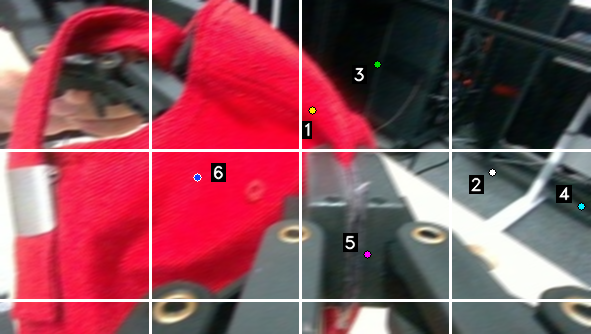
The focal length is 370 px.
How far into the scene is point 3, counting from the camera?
Approximately 175.8 cm
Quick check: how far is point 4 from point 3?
Approximately 120.2 cm
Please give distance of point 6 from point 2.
Approximately 207.6 cm
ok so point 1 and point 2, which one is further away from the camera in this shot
Point 2
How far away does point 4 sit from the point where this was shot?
Approximately 176.3 cm
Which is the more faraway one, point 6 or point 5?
Point 6
